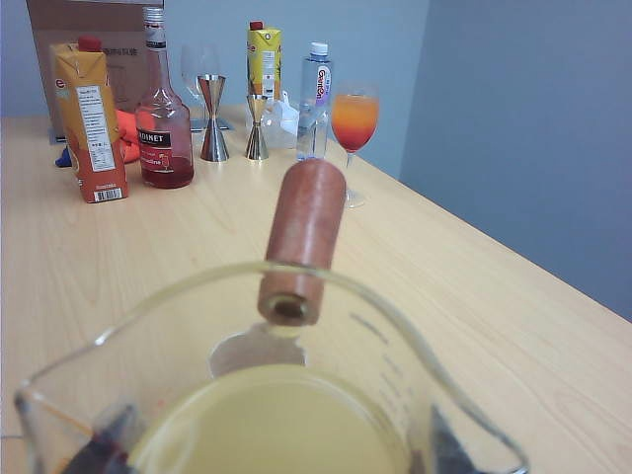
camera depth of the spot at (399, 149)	2.713 m
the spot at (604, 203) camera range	1.617 m
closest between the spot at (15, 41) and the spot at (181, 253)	the spot at (181, 253)
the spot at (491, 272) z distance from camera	0.646 m
